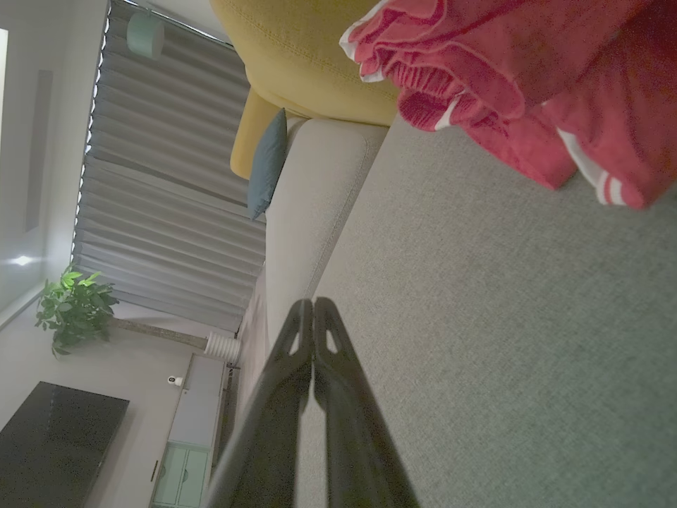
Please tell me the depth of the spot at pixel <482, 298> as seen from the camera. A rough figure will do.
Close to 19 cm.
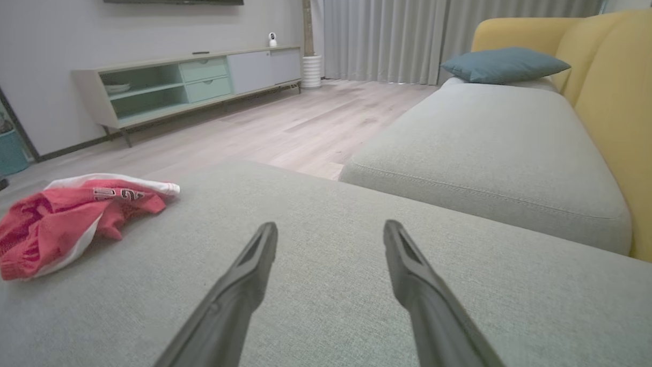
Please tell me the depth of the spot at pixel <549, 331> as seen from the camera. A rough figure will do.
Close to 19 cm.
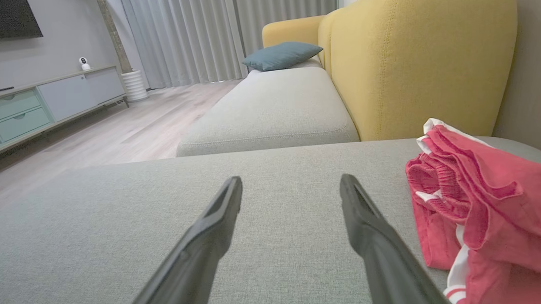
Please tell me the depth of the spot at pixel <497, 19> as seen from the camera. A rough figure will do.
Close to 45 cm.
